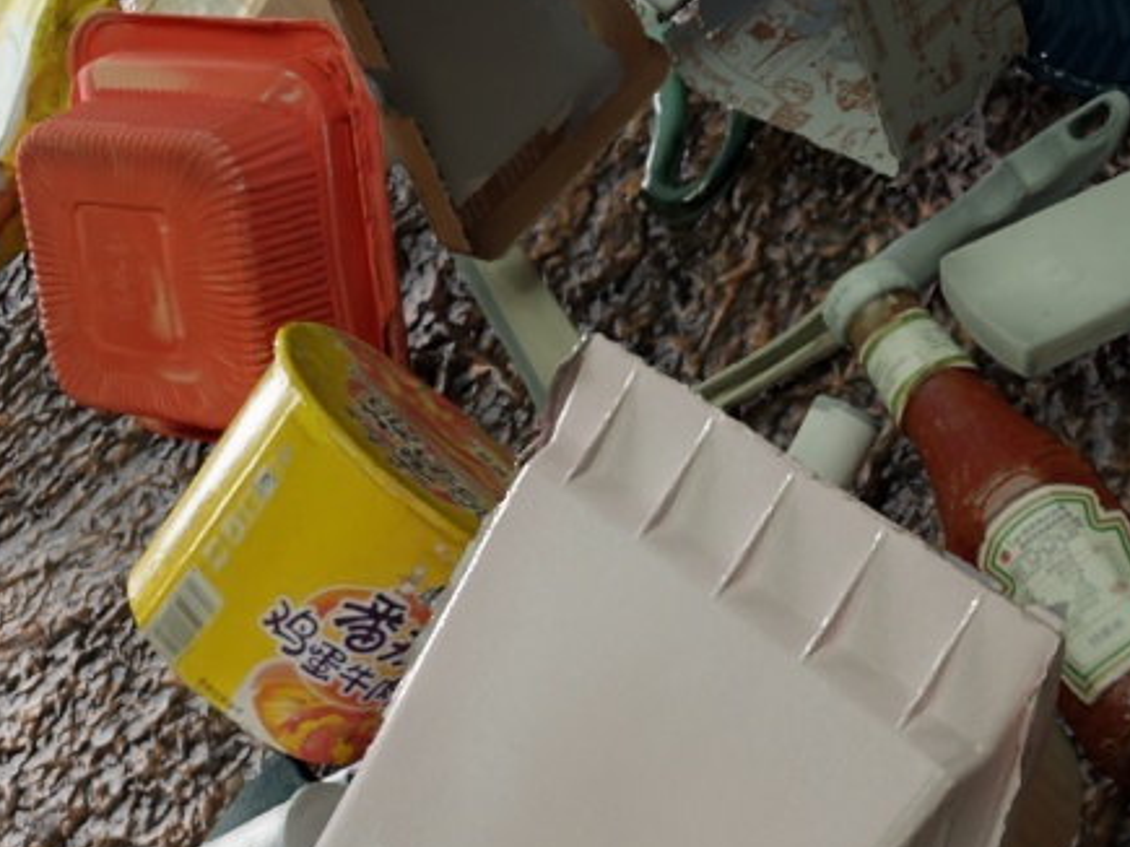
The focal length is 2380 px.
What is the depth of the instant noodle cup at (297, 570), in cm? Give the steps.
Endpoints: (417, 377), (213, 707)
Physical size ≈ 14.1 cm
Size in pixels = √((417 - 213)² + (707 - 377)²) = 388 px
Depth = focal length · physical size / size in pixels = 2380 · 14.1 / 388 = 86.5 cm
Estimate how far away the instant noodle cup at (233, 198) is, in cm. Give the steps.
Endpoints: (208, 15), (208, 438)
Physical size ≈ 16.8 cm
Size in pixels = 438 - 15 = 423 px
Depth = focal length · physical size / size in pixels = 2380 · 16.8 / 423 = 94.5 cm
